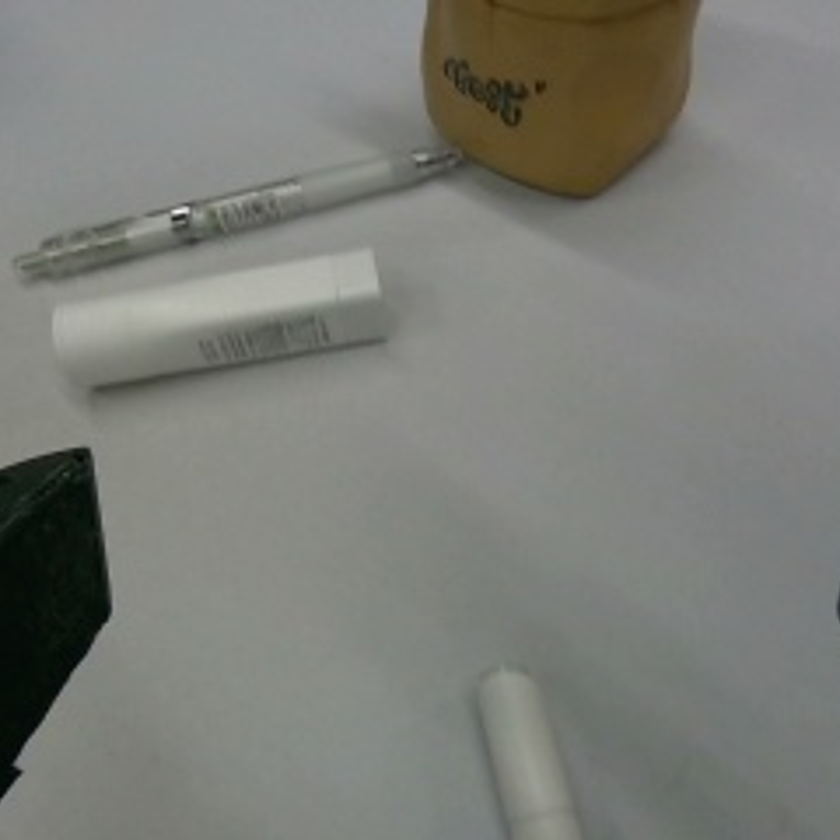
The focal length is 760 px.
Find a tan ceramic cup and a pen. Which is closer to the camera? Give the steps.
Tan ceramic cup: pixel (554, 75), depth ≈ 20.9 cm
Pen: pixel (106, 243), depth ≈ 24.6 cm
Depths: 20.9 < 24.6
Closer to the camera: tan ceramic cup
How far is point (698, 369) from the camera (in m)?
0.20
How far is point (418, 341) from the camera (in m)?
0.21
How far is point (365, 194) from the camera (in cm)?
25.2
